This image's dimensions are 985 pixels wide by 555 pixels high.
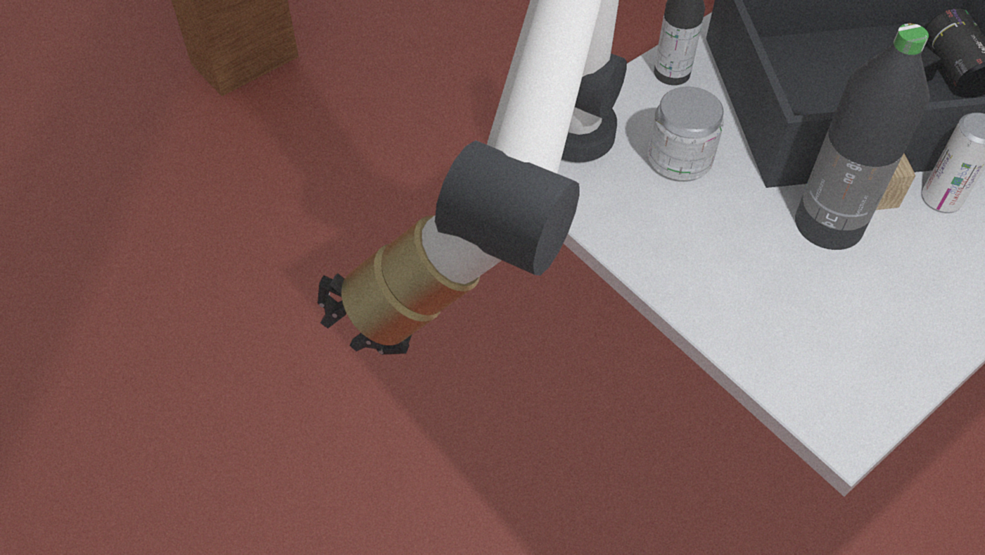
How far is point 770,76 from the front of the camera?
1.267m

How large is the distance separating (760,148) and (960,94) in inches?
13.05

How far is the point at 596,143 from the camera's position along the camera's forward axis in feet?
4.315

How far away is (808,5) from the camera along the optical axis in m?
1.450

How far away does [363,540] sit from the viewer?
6.241ft

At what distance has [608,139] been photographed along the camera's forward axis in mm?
1322

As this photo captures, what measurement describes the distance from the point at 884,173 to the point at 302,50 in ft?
6.306

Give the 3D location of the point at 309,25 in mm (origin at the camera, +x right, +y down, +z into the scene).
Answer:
(-514, -705, 2782)

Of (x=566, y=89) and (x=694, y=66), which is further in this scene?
(x=694, y=66)

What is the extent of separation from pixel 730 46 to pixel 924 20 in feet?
1.153

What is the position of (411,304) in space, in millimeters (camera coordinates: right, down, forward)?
(-67, 22, 822)

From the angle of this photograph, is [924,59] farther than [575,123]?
Yes

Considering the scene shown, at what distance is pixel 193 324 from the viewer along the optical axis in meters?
2.191

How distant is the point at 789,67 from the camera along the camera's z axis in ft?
4.754

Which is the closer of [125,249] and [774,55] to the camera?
[774,55]

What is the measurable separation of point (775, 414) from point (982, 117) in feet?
1.492

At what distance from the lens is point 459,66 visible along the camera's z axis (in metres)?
2.687

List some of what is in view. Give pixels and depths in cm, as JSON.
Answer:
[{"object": "can", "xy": [957, 165], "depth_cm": 122.5}, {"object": "bottle", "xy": [865, 143], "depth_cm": 110.5}]
